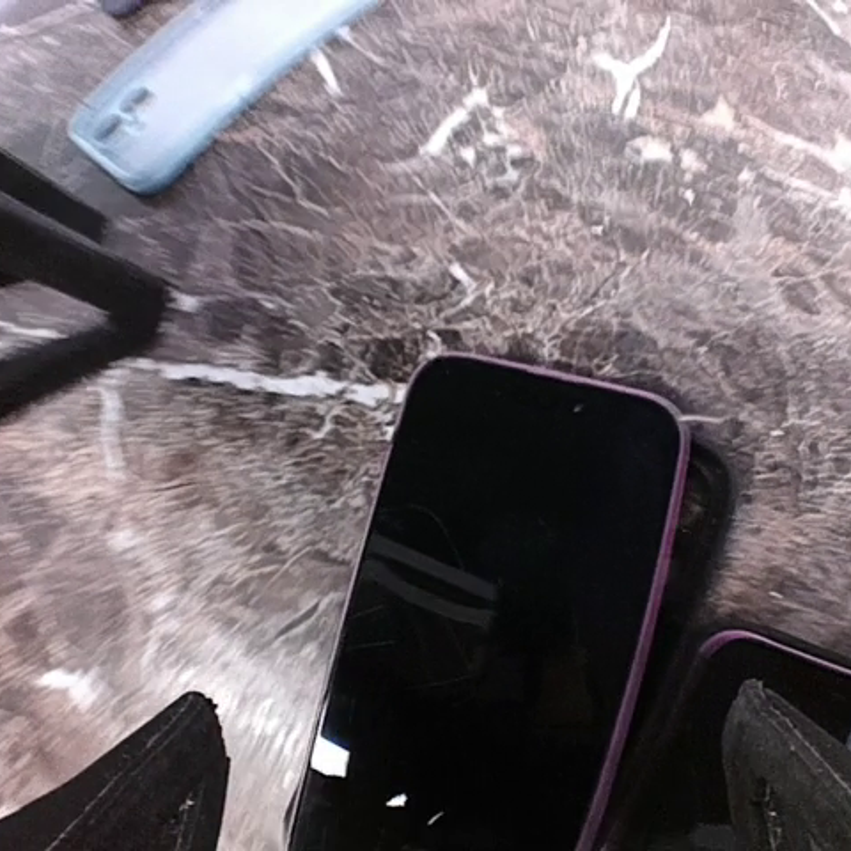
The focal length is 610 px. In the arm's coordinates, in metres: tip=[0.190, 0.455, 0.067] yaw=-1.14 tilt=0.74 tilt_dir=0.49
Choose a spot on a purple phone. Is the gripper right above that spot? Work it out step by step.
Purple phone: at (509, 584)
Spot straight below the gripper: (490, 696)
Gap right in the image ≈ 0.005 m
Gap up in the image ≈ 0.028 m
Image right, in the arm's axes = (cos(yaw), sin(yaw)) = (cos(-1.14), sin(-1.14)) = (0.418, -0.909)
Image up, in the arm's axes = (-sin(yaw), cos(yaw)) = (0.909, 0.418)
Move = gap right × image right + gap up × image up = 0.005 × (0.418, -0.909) + 0.028 × (0.909, 0.418) = (0.028, 0.007) m
Goal = tip + move = (0.190, 0.455) + (0.028, 0.007) = (0.218, 0.462) m
Length of the move = √(0.028² + 0.007²) = 0.029 m
Lined up (within 0.02 m)? 0.029 ≥ 0.02, so no
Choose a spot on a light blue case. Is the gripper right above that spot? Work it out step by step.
Light blue case: at (149, 119)
Spot straight below the gripper: (490, 696)
Gap right in the image ≈ -0.144 m
Gap up in the image ≈ 0.215 m
Image right, in the arm's axes = (cos(yaw), sin(yaw)) = (cos(-1.14), sin(-1.14)) = (0.418, -0.909)
Image up, in the arm's axes = (-sin(yaw), cos(yaw)) = (0.909, 0.418)
Move = gap right × image right + gap up × image up = -0.144 × (0.418, -0.909) + 0.215 × (0.909, 0.418) = (0.135, 0.221) m
Goal = tip + move = (0.190, 0.455) + (0.135, 0.221) = (0.325, 0.676) m
Length of the move = √(0.135² + 0.221²) = 0.259 m
Lined up (within 0.02 m)? 0.259 ≥ 0.02, so no
